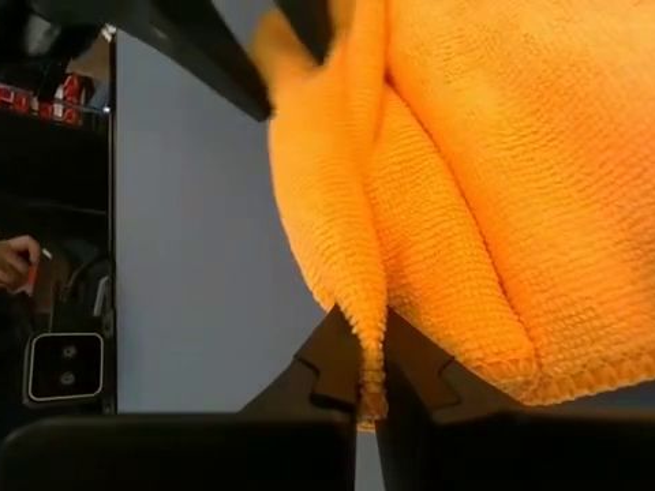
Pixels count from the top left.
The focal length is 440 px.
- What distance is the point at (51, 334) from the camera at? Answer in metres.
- around 0.297m
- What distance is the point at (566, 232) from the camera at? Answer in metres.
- around 0.099m
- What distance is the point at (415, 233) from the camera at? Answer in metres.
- around 0.109m
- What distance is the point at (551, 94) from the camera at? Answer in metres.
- around 0.106m
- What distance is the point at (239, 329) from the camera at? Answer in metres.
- around 0.204m
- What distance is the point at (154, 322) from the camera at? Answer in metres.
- around 0.275m
